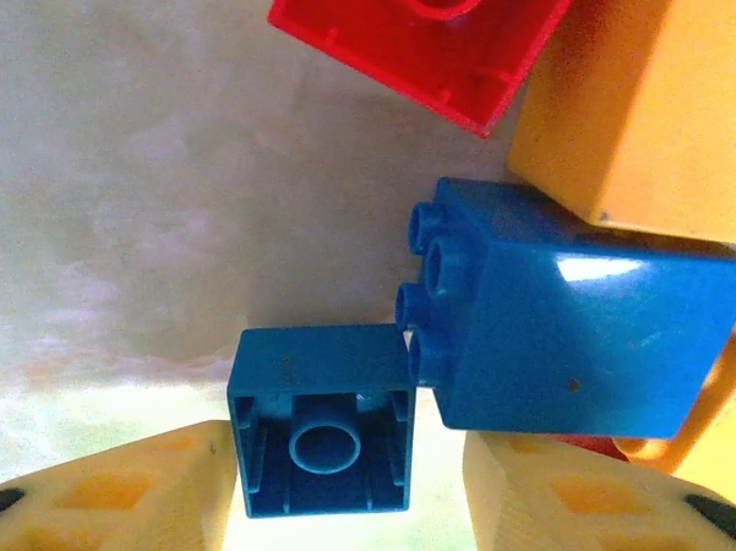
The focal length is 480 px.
### If a printer prints this photo starting from its bottom edge, which of the orange-yellow brick at [637, 107] or the small blue brick at [321, 418] gets printed first?
The small blue brick

### If the red brick at [429, 32] were pushed toward the right edge of the photo, would it get horizontally farther from the larger blue brick at [566, 337]?
No

### If you stood where the camera is, facing the same way, which way, left or right, would you turn your head to look straight at the larger blue brick at [566, 337]?
Right

### In a mirrored copy of the camera image, which side of the small blue brick at [321, 418] would the orange-yellow brick at [637, 107] appear on: left or right?
Left

